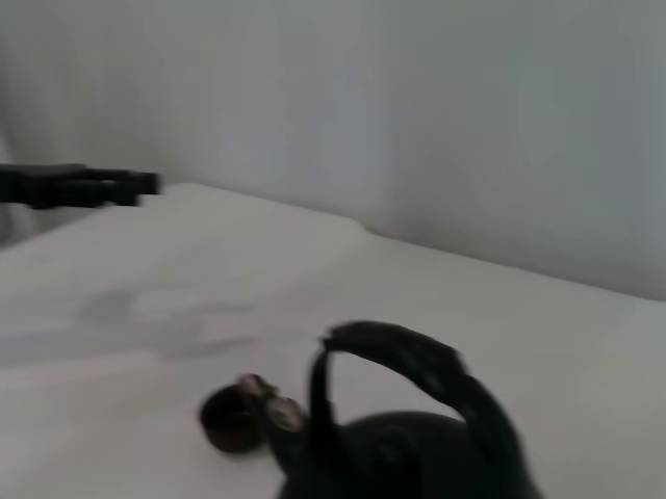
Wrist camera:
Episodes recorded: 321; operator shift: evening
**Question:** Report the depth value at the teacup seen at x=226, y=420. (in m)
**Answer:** 0.437

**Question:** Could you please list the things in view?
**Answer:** Teapot, small dark cup-like object, black object at left, white surface, pale wall

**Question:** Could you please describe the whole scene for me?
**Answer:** A dark teapot with a tall arched handle is in the foreground on a white surface, with a small dark, rounded cup-like object by its spout. A black object, probably part of the gripper, reaches in from the left edge. Behind everything is a plain, pale wall, and the image is somewhat blurry.

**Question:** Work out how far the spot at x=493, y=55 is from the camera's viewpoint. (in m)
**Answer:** 0.589

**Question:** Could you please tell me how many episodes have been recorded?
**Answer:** 321 episodes

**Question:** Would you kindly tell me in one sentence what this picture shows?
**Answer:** The picture shows a dark teapot and a small dark cup-like object on a white surface, with a black object reaching in from the left.

